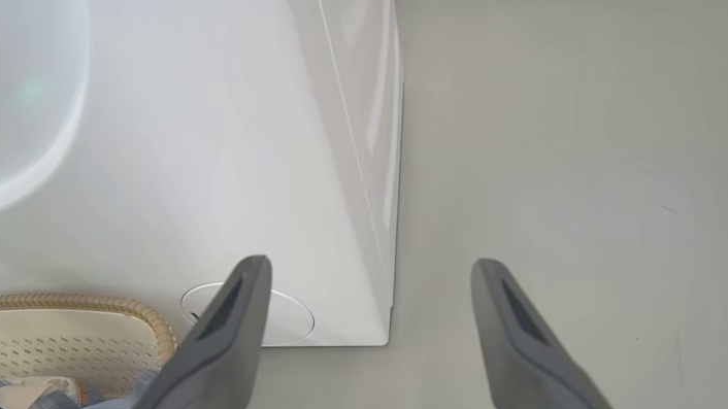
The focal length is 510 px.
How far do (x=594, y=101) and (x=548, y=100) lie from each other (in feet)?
0.169

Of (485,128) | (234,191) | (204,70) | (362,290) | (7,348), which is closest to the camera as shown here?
(204,70)

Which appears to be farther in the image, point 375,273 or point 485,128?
point 485,128

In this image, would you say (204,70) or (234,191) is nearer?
(204,70)

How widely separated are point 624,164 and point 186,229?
43.5 centimetres

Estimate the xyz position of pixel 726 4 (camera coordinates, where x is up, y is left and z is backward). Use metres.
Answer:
(0.271, -0.491, -0.680)

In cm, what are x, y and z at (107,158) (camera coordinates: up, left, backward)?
(2.5, 14.0, -27.5)

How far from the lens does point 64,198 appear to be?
305 mm

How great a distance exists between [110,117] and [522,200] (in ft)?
1.300

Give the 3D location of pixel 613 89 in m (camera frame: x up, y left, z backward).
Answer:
(0.137, -0.296, -0.607)

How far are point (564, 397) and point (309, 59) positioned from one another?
19.0 cm

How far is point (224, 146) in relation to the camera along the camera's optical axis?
10.30 inches

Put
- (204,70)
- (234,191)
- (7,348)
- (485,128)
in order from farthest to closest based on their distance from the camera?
(485,128), (7,348), (234,191), (204,70)

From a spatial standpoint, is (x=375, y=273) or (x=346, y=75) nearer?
(x=346, y=75)

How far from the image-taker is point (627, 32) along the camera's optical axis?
0.678m

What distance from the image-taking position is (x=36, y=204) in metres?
0.312

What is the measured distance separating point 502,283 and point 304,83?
16.0 centimetres

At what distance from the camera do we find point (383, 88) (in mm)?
454

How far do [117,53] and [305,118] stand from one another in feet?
0.291

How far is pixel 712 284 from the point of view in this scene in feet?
1.391

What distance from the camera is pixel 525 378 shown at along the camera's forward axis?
77mm

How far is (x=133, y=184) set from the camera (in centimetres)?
29.0

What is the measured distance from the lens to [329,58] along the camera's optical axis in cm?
26.0
